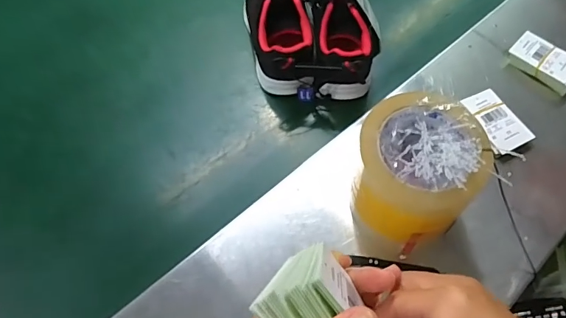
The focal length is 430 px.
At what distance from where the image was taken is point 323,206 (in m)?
0.428

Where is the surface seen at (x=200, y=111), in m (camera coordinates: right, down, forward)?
(-0.090, -0.055, 0.512)

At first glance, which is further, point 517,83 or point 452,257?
point 517,83

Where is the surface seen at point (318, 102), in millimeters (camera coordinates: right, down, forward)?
(46, -69, 522)

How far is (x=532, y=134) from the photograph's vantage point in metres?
0.440

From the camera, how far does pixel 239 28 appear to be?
56.2 cm

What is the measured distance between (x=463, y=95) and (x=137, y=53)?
1.313 ft

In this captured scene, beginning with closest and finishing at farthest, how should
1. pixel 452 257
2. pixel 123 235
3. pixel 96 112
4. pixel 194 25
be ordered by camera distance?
pixel 452 257 → pixel 123 235 → pixel 96 112 → pixel 194 25

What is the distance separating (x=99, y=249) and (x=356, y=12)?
1.213 ft

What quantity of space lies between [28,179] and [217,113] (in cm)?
19.6

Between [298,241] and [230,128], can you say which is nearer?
[298,241]

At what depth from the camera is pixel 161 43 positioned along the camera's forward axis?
1.844 feet

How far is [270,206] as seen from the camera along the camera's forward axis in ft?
1.411

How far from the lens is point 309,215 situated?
424 millimetres

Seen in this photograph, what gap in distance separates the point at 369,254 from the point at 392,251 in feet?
0.073

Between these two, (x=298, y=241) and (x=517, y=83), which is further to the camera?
(x=517, y=83)

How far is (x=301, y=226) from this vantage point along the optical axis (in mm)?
418

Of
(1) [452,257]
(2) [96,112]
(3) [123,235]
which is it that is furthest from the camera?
(2) [96,112]

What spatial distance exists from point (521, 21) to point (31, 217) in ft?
2.005

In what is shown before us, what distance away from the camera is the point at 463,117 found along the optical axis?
13.08 inches

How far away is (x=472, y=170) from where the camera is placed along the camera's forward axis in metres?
0.304

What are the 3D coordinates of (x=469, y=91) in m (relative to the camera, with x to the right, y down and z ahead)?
(0.226, -0.082, 0.487)

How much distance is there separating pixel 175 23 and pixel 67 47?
13.1 centimetres
